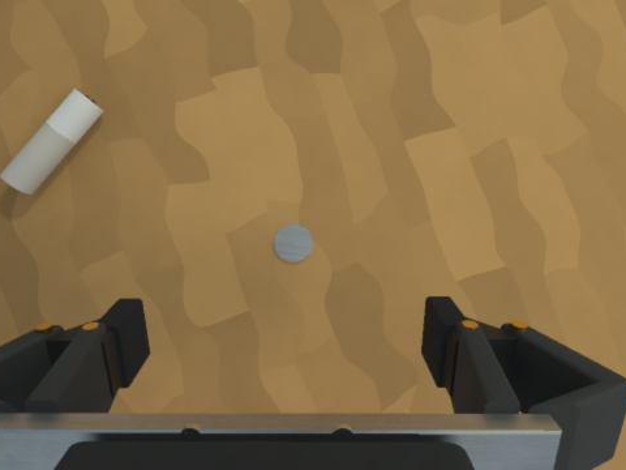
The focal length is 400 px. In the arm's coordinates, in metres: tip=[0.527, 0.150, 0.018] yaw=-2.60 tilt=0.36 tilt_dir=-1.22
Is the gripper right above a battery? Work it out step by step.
Battery: pixel (51, 142)
Going straight down, the gripper lands at: (282, 298)
Offset right in the picture ≈ -0.130 m
Offset up in the picture ≈ 0.091 m
Picture right, in the arm's axes = (cos(yaw), sin(yaw)) = (cos(-2.60), sin(-2.60)) = (-0.857, -0.516)
Picture up, in the arm's axes = (-sin(yaw), cos(yaw)) = (0.516, -0.857)
Move = offset right * picture right + offset up * picture up = -0.130 * (-0.857, -0.516) + 0.091 * (0.516, -0.857) = (0.158, -0.011) m
New position = tip + move = (0.527, 0.150) + (0.158, -0.011) = (0.685, 0.139) m
Length of the move = sqrt(0.158^2 + (-0.011)^2) = 0.158 m
Lined up (within 0.02 m)? 0.158 >= 0.02, so no
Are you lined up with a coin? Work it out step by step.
Coin: pixel (294, 243)
Going straight down, the gripper lands at: (282, 298)
Offset right in the picture ≈ 0.007 m
Offset up in the picture ≈ 0.033 m
Picture right, in the arm's axes = (cos(yaw), sin(yaw)) = (cos(-2.60), sin(-2.60)) = (-0.857, -0.516)
Picture up, in the arm's axes = (-sin(yaw), cos(yaw)) = (0.516, -0.857)
Move = offset right * picture right + offset up * picture up = 0.007 * (-0.857, -0.516) + 0.033 * (0.516, -0.857) = (0.011, -0.032) m
New position = tip + move = (0.527, 0.150) + (0.011, -0.032) = (0.538, 0.118) m
Length of the move = sqrt(0.011^2 + (-0.032)^2) = 0.034 m
Lined up (within 0.02 m)? 0.034 >= 0.02, so no
